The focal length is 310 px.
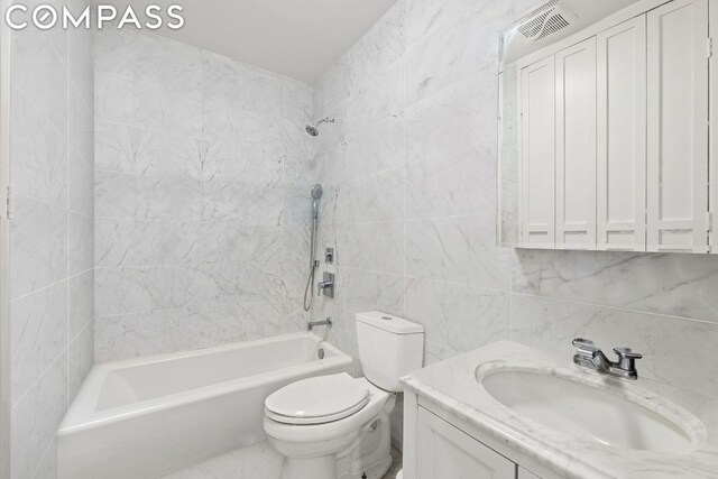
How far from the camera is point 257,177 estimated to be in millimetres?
2309

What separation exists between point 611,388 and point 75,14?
8.11ft

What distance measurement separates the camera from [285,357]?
7.68 feet

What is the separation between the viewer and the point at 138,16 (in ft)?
5.88

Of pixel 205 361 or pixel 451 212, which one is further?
pixel 205 361

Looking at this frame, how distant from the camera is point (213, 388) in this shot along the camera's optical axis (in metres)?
1.50

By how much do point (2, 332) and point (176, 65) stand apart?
1912 mm

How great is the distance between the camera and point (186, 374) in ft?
6.55

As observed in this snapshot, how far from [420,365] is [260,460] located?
39.9 inches

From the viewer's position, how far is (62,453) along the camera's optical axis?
46.0 inches

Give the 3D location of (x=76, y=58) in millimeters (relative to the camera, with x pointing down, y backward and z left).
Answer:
(-822, -1394, 1284)

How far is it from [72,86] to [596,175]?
2.03m

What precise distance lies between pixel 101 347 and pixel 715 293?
8.75ft

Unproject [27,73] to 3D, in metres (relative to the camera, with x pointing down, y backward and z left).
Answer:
(-0.48, -0.88, 0.96)

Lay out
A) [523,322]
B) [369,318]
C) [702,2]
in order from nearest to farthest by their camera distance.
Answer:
[702,2] → [523,322] → [369,318]

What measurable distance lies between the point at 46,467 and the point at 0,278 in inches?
31.2

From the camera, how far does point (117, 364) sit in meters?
1.82

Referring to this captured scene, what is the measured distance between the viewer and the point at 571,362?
3.17 ft

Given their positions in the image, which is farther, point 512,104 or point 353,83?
point 353,83

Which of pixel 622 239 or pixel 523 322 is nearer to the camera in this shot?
pixel 622 239

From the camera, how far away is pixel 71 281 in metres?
1.30

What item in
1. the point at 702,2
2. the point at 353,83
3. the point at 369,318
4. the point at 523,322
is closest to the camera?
the point at 702,2

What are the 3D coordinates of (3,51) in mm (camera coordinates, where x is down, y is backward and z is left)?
(-467, -758, 879)
